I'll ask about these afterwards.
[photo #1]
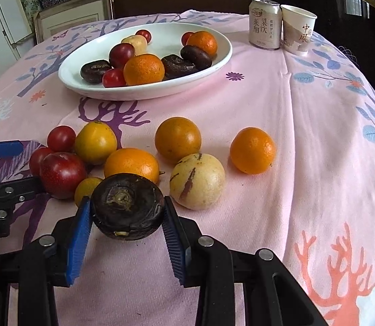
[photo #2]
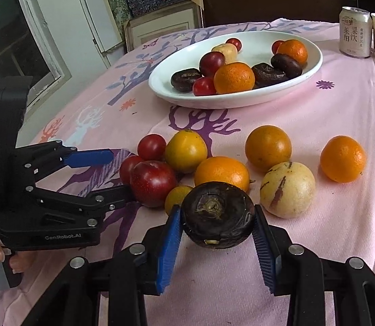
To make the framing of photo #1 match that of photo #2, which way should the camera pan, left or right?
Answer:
left
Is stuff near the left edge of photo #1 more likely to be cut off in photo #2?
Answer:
no
